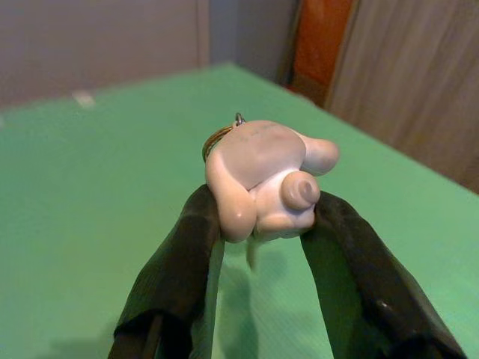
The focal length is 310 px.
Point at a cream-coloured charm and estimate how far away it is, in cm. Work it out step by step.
Position in the image: (262, 167)
Opposite edges: (244, 239), (283, 126)
Size in the image = √((283 − 244)² + (239 − 126)²) = 120 px
Physical size ≈ 3.6 cm
Distance from the camera = focal length × physical size / size in the image = 310 × 3.6 / 120 = 9.3 cm
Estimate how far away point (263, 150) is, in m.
0.087
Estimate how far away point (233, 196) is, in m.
0.083
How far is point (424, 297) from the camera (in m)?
0.063
